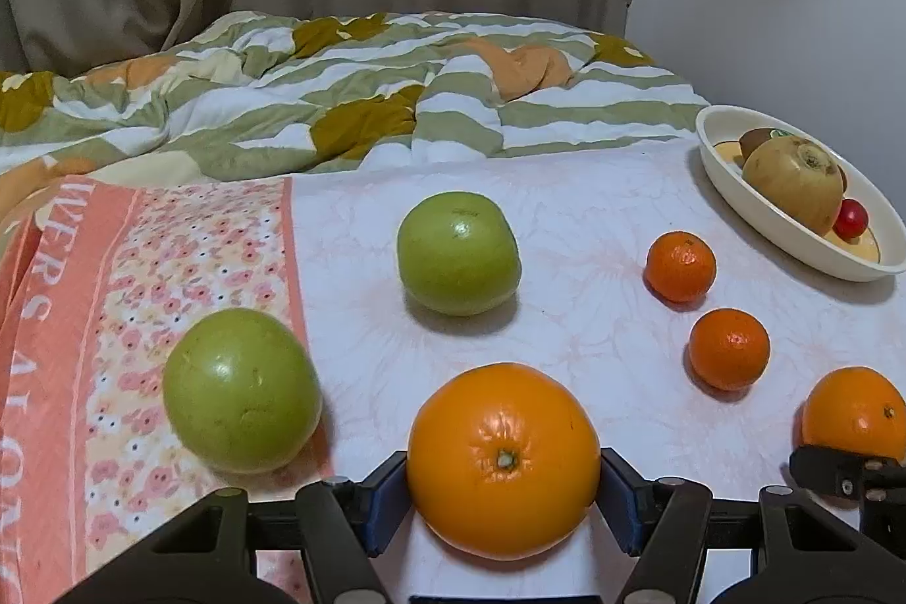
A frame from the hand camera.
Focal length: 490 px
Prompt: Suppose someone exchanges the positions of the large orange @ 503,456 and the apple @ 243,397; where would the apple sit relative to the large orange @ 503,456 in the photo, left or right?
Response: right

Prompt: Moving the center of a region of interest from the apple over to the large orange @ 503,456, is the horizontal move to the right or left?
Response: right

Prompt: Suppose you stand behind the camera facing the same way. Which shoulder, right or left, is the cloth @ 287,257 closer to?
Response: left

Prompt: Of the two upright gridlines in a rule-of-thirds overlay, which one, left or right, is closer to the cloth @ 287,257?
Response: left

